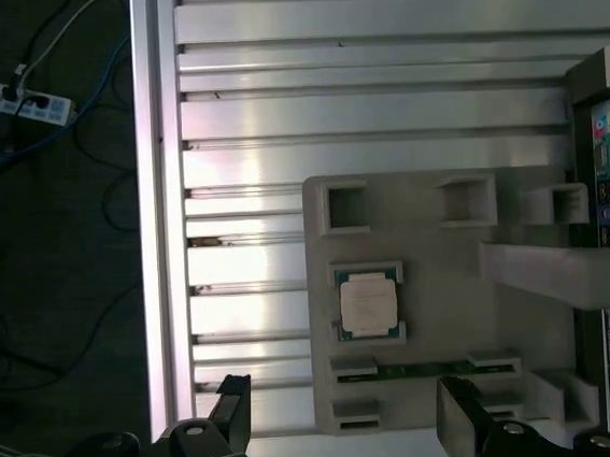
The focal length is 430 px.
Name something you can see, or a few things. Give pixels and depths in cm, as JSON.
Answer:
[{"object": "thin green memory stick", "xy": [427, 370], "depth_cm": 33.4}, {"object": "cpu", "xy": [368, 303], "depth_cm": 32.7}, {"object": "slatted metal table", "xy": [352, 58], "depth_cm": 34.9}, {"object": "power strip", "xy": [24, 102], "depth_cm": 115.4}]

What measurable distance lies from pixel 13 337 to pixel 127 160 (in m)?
0.58

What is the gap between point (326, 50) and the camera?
348 mm

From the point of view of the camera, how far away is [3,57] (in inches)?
46.37

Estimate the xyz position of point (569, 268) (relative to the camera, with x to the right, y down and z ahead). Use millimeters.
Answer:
(135, 20, 212)

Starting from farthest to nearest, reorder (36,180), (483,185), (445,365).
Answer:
(36,180) → (445,365) → (483,185)

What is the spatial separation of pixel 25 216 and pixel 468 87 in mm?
1225

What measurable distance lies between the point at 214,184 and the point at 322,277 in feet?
0.38

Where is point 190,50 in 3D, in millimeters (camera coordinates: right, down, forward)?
(-94, -147, 351)

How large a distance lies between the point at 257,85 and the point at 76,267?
3.417 feet

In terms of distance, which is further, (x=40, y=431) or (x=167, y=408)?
(x=40, y=431)

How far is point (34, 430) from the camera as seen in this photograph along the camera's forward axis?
46.90 inches

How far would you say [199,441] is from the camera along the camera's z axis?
96 mm

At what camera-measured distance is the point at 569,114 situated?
0.34 metres

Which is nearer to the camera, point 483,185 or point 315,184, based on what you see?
point 483,185

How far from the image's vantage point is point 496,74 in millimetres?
347

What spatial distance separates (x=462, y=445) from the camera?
110mm

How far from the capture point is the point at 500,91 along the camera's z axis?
1.137 ft
